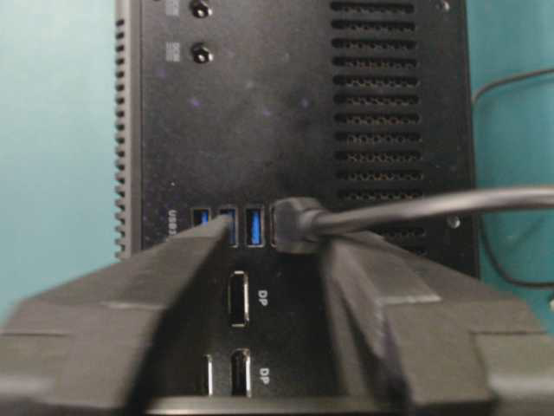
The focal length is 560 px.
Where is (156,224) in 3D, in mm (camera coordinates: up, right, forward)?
(-2, -36, 172)

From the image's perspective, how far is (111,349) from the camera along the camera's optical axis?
0.079m

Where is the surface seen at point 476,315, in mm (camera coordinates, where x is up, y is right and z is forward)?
(-15, 31, 86)

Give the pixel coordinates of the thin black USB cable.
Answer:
[299,224]

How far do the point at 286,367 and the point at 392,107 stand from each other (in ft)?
0.295

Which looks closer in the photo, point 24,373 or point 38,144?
point 24,373

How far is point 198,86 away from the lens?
17.6 cm

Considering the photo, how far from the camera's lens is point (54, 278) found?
0.340m

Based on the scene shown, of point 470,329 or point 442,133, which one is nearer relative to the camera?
point 470,329

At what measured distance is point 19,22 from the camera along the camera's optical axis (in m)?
0.344

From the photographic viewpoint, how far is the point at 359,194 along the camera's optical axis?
0.183 metres

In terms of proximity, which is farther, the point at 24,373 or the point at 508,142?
the point at 508,142

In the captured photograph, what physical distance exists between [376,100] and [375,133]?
11mm

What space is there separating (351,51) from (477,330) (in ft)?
0.405

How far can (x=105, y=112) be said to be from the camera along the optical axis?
35.1 cm

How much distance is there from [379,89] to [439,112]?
2.2 cm

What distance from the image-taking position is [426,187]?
184 millimetres

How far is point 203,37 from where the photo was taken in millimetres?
177
